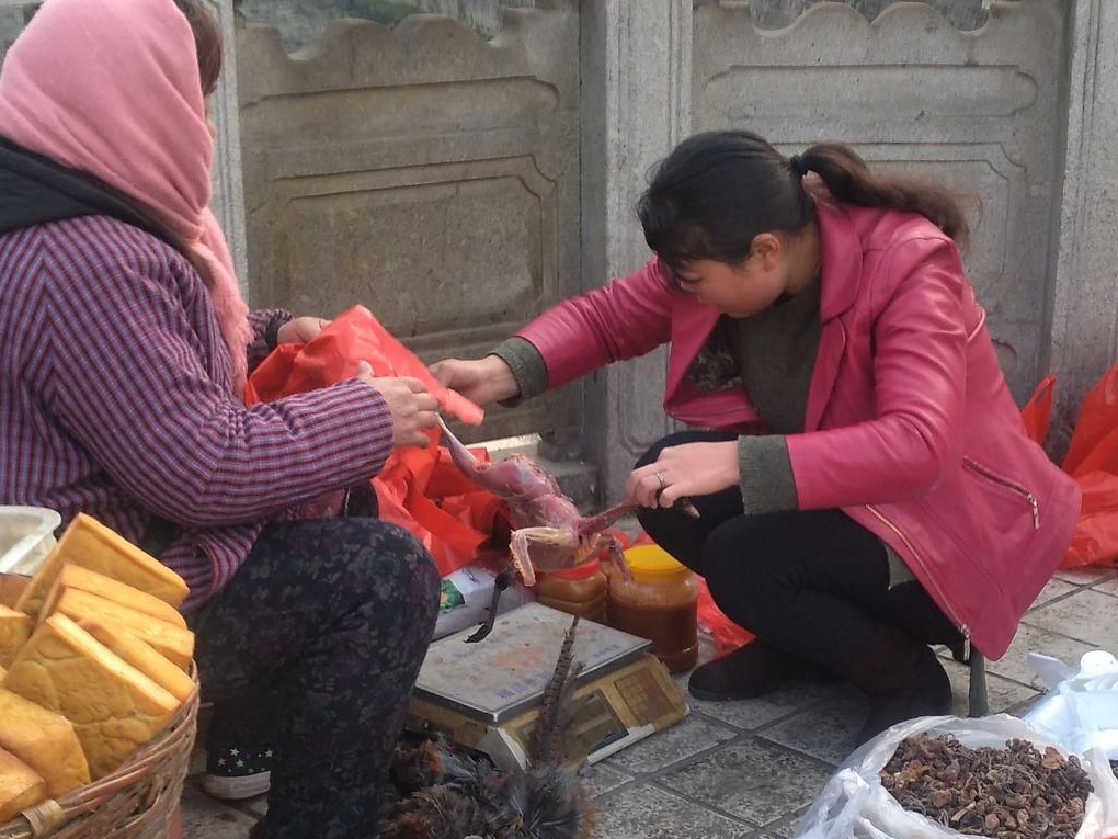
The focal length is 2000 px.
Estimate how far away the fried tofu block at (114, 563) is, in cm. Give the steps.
Endpoints: (35, 579), (183, 579)
True size ≈ 16.7 cm
Size in the image = 183 - 35 = 148 px
Depth = focal length * true size / size in the image = 2000 * 16.7 / 148 = 225.7 cm
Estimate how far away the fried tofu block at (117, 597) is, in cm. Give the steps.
Endpoints: (60, 572), (182, 617)
True size ≈ 14.0 cm
Size in the image = sqrt((182 - 60)^2 + (617 - 572)^2) = 130 px
Depth = focal length * true size / size in the image = 2000 * 14.0 / 130 = 215.4 cm
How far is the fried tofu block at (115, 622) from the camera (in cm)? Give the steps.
Endpoints: (61, 593), (189, 652)
True size ≈ 14.7 cm
Size in the image = sqrt((189 - 61)^2 + (652 - 593)^2) = 141 px
Depth = focal length * true size / size in the image = 2000 * 14.7 / 141 = 208.5 cm
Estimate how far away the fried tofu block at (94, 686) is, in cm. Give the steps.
Endpoints: (34, 631), (144, 744)
True size ≈ 15.3 cm
Size in the image = sqrt((144 - 34)^2 + (744 - 631)^2) = 158 px
Depth = focal length * true size / size in the image = 2000 * 15.3 / 158 = 193.7 cm
